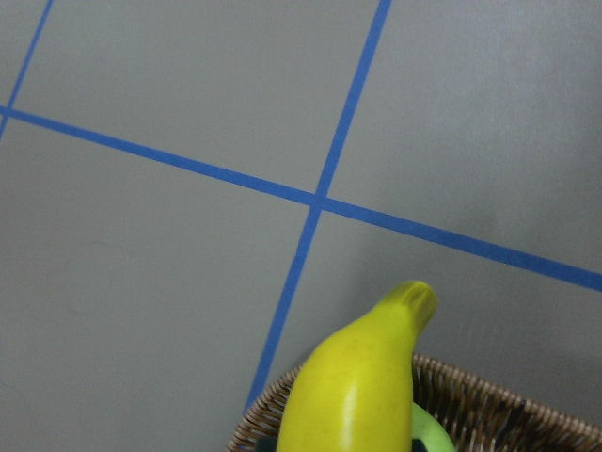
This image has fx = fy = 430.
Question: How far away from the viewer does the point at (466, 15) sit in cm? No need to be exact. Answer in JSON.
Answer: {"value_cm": 31}

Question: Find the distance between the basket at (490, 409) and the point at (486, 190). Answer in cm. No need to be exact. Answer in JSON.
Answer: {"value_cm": 14}

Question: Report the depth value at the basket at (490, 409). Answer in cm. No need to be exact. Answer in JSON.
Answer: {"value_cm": 24}

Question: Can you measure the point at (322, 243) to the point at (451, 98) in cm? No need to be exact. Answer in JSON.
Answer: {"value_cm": 14}

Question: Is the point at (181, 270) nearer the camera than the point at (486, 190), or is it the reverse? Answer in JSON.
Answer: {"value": "point at (486, 190)"}

